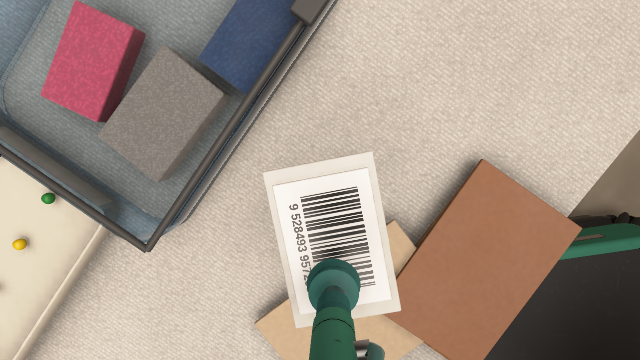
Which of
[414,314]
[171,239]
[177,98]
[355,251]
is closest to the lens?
[355,251]

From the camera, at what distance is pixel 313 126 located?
0.33 meters

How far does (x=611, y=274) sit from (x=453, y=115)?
718 millimetres

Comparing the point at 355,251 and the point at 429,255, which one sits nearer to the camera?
the point at 355,251

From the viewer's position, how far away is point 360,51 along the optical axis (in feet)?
1.06

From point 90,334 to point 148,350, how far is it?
5.5 cm

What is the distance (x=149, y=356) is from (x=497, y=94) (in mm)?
381

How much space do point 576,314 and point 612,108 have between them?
66.2cm

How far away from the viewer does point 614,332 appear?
0.82 meters

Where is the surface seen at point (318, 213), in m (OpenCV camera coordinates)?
(-0.001, 0.018, 0.212)

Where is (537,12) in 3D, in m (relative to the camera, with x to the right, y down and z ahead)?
(0.173, -0.133, 0.315)

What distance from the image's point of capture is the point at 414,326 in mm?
327

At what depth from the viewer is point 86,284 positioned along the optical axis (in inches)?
14.02

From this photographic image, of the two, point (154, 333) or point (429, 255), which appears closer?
point (429, 255)

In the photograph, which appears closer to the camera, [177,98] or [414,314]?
[177,98]

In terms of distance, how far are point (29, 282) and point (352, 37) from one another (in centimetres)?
35.5

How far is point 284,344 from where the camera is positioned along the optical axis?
0.34 meters

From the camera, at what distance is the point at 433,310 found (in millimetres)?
326

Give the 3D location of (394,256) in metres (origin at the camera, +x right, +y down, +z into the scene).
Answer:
(0.062, 0.063, 0.328)

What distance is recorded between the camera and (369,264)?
21.4cm

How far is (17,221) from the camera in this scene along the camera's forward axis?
348 millimetres

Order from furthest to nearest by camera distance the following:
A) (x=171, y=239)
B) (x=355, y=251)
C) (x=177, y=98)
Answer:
(x=171, y=239)
(x=177, y=98)
(x=355, y=251)

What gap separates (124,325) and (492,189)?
13.45 inches
